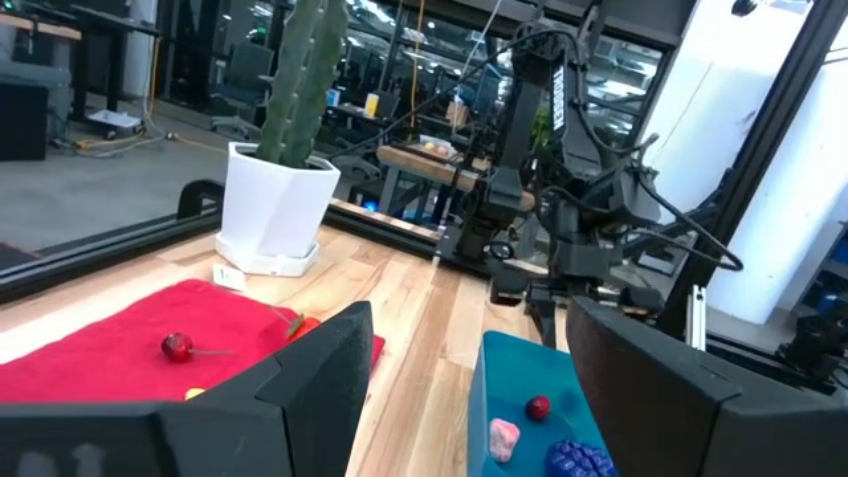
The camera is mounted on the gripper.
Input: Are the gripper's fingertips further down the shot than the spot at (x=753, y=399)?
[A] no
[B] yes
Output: [A]
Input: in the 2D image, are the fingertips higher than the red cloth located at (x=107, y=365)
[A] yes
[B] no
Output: [A]
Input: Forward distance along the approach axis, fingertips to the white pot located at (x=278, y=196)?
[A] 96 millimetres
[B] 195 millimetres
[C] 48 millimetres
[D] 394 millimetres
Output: [D]
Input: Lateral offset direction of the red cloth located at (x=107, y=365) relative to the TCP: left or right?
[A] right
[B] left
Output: [B]
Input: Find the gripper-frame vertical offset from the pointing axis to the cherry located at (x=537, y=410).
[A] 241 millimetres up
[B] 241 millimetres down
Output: [B]
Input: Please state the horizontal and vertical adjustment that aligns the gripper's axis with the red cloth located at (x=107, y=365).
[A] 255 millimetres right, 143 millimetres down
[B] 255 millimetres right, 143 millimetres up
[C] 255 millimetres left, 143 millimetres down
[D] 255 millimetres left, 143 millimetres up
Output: [C]
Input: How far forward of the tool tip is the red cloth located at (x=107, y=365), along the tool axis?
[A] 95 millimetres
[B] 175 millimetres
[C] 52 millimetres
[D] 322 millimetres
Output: [B]
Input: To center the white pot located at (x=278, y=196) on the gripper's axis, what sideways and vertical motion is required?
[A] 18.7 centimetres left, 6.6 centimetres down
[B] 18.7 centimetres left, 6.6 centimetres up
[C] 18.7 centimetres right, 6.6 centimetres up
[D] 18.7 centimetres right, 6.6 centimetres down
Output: [A]
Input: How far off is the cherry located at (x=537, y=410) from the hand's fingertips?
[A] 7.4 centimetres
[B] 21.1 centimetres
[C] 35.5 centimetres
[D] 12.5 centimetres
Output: [C]
